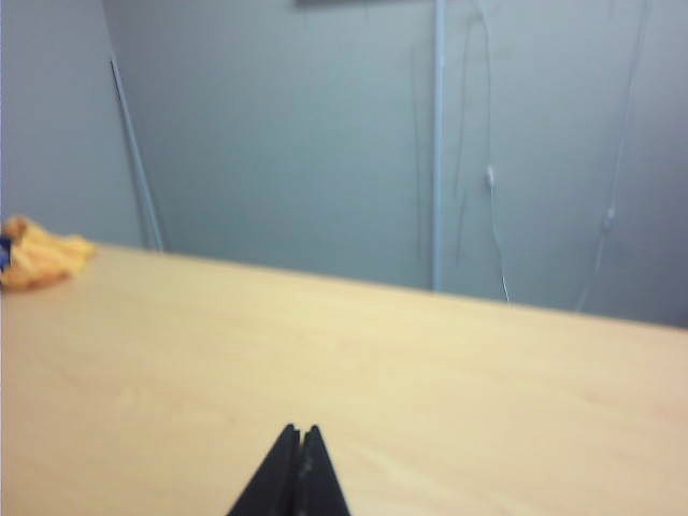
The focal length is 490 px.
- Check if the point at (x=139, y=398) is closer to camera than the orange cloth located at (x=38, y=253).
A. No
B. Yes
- B. Yes
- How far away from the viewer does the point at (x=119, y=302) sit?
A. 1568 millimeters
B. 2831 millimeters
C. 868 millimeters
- C. 868 millimeters
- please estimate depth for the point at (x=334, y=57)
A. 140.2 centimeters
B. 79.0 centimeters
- A. 140.2 centimeters
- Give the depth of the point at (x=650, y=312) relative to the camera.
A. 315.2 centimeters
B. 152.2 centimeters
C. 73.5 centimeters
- B. 152.2 centimeters
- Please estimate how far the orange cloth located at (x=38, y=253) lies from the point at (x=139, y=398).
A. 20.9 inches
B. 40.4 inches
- A. 20.9 inches
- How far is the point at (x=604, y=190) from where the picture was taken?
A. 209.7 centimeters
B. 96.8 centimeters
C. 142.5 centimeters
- C. 142.5 centimeters
